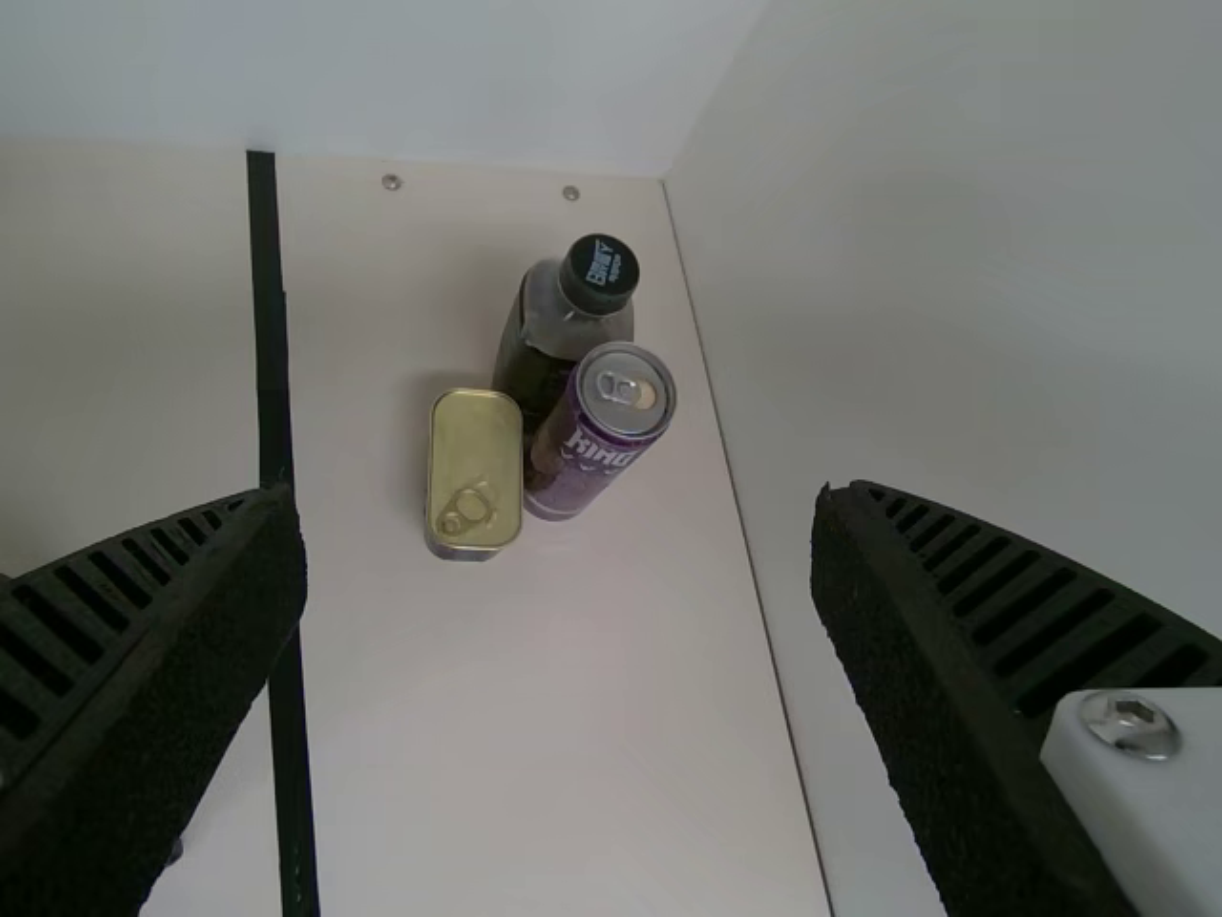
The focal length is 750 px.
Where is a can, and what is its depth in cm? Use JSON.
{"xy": [613, 411], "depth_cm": 37.5}
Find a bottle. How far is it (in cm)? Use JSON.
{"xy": [569, 310], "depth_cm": 40.2}
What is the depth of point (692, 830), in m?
0.464
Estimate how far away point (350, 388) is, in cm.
49.2
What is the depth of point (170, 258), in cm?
48.4
